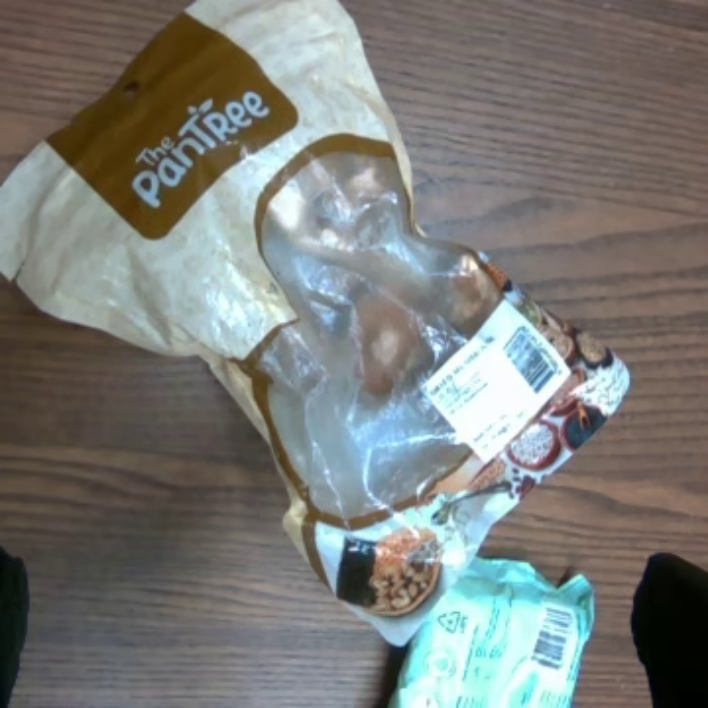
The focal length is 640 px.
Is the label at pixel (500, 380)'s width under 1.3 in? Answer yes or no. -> no
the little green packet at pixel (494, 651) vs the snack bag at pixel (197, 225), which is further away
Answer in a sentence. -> As for the little green packet at pixel (494, 651) and the snack bag at pixel (197, 225), the farther away is the little green packet.
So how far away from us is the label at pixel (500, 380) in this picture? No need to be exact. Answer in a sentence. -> The label at pixel (500, 380) appears at a camera distance of 23 cm.
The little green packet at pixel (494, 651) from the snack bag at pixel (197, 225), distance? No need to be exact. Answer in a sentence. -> Between the little green packet at pixel (494, 651) and the snack bag at pixel (197, 225), the distance is 20 cm.
